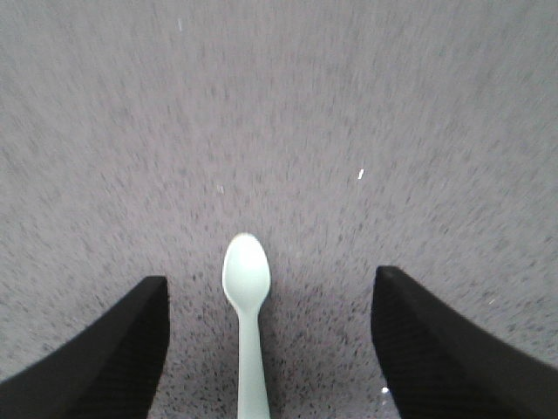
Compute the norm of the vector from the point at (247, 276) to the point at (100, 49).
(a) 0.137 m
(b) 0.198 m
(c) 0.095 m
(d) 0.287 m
(d)

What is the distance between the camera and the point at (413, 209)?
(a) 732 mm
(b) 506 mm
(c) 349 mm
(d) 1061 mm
(c)

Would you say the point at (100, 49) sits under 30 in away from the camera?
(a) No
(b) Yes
(b)

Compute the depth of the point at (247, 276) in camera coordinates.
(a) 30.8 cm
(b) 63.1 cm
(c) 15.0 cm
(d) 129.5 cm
(a)

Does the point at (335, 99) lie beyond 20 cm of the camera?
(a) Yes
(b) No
(a)

